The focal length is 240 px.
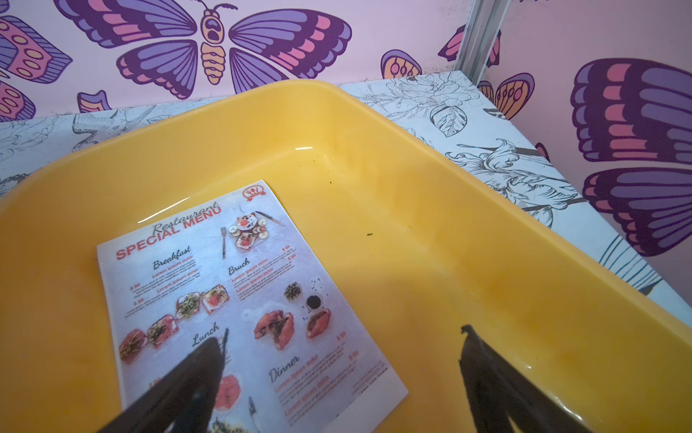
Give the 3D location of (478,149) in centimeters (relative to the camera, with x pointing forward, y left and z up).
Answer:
(27.3, -15.6, 6.6)

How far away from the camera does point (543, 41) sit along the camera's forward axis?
11.38 inches

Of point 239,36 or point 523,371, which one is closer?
point 523,371

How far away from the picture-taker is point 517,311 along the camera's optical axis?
152 mm

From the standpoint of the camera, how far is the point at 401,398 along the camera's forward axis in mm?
139

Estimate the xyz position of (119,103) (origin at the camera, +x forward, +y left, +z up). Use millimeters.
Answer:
(389, 353, 161)

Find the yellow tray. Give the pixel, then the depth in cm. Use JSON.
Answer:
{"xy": [374, 165], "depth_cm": 21.9}

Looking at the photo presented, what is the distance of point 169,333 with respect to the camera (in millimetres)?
163

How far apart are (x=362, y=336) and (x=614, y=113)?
299mm

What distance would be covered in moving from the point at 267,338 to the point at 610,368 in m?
0.19

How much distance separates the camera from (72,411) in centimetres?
12.2

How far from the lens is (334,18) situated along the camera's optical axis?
1.146 feet

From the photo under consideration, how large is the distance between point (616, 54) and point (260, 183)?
35.0 cm

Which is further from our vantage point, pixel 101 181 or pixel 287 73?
pixel 287 73

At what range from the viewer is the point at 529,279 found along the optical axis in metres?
0.14

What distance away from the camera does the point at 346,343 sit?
157 mm

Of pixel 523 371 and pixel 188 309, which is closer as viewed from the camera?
pixel 523 371

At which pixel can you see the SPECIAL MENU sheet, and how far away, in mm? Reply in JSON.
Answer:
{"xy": [239, 300], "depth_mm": 175}

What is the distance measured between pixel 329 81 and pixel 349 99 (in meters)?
0.23
